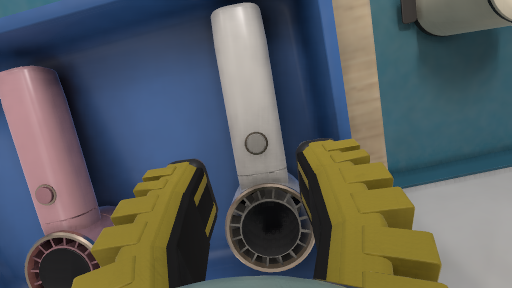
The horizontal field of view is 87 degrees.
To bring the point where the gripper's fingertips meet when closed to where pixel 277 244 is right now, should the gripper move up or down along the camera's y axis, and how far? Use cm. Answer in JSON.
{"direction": "down", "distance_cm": 3.7}

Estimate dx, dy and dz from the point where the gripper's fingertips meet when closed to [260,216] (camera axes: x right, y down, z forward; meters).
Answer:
(0.003, 0.020, 0.038)

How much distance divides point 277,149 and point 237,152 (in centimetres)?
2.3

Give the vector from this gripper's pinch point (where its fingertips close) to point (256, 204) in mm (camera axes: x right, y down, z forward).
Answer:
(1, 13, 37)

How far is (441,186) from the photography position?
1.014 meters

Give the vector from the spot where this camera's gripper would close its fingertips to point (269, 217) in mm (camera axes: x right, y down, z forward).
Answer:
(8, 21, 38)

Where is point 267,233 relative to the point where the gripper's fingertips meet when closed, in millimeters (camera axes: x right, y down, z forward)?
(7, 30, 39)

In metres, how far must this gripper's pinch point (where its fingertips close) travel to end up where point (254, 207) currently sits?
0.040

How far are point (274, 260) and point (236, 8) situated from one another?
14.8cm

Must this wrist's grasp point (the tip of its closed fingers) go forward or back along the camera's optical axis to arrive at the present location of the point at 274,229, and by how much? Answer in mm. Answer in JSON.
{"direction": "forward", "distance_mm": 38}

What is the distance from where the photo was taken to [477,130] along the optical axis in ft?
3.641

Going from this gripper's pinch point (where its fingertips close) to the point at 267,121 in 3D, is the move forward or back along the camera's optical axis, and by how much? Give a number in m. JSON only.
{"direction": "forward", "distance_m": 0.037}

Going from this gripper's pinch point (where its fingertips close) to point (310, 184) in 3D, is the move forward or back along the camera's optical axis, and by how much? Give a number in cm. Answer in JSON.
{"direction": "back", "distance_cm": 2.4}

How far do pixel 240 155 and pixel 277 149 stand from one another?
0.022 m

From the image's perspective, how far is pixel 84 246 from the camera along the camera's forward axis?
170 millimetres

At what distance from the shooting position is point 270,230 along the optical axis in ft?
0.508

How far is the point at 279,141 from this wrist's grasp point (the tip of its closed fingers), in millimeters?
49

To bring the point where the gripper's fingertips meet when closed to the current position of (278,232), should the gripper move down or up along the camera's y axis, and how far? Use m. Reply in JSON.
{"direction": "down", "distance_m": 0.030}

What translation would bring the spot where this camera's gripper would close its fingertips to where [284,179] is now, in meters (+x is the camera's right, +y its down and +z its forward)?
(0.017, 0.000, 0.043)

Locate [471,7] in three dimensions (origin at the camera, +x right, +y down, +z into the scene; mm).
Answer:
(585, -370, 730)
